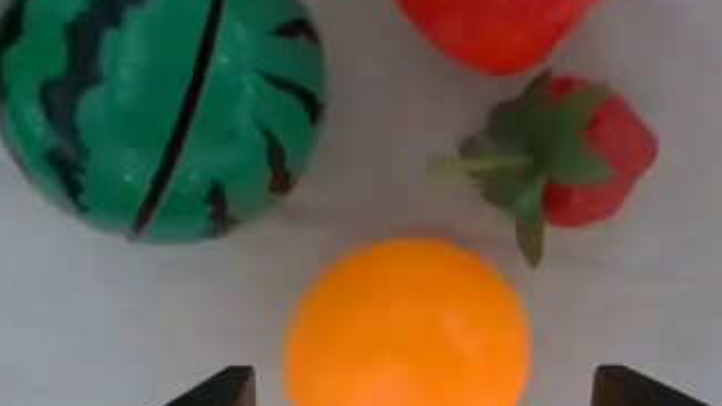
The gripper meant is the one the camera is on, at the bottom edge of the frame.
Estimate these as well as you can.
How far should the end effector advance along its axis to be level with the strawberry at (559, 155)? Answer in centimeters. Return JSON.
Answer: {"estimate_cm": 4.7}
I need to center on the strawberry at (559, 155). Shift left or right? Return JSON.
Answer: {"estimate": "right"}
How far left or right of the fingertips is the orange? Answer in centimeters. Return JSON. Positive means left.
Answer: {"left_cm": 0.2}
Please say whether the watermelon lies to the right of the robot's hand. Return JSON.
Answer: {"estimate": false}
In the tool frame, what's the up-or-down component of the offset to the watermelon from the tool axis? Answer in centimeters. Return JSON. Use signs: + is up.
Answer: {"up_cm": 4.8}
